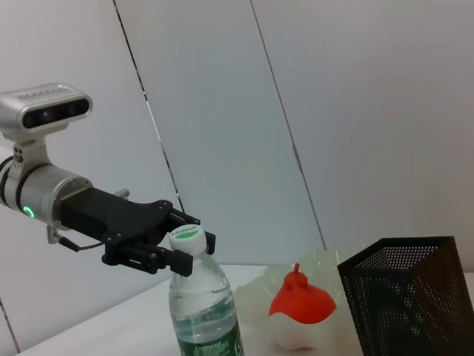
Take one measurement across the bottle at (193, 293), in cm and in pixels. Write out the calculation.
Actual size ≈ 5.7 cm
Opposite edges: (170, 298), (229, 287)
Size in the image = sqrt((229 - 170)^2 + (298 - 287)^2) = 60 px
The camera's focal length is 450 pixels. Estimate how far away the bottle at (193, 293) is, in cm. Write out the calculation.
Distance from the camera = focal length * actual size / size in the image = 450 * 5.7 / 60 = 42.8 cm
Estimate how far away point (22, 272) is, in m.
0.848
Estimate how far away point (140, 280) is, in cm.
97.2
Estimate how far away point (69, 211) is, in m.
0.434
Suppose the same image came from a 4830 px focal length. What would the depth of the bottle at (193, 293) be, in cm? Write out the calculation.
Distance from the camera = focal length * actual size / size in the image = 4830 * 5.7 / 60 = 458.9 cm
